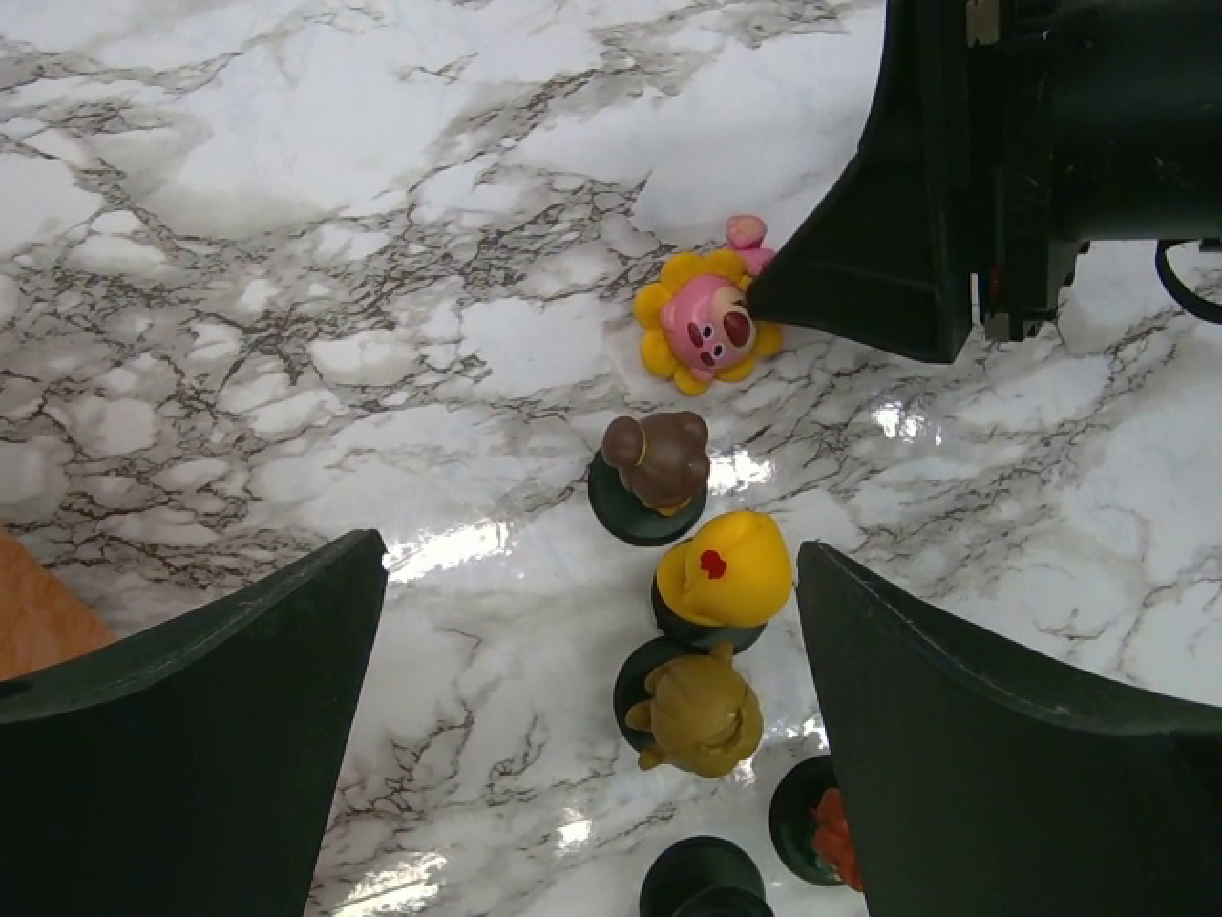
Input: Would the brown-haired figurine located at x=684, y=707 make it through a 0.07 m-wide passage?
Output: yes
Input: How far back from the lens is the toy located at x=646, y=488 (metres)? Reply in plain English.
Output: Depth: 0.247 m.
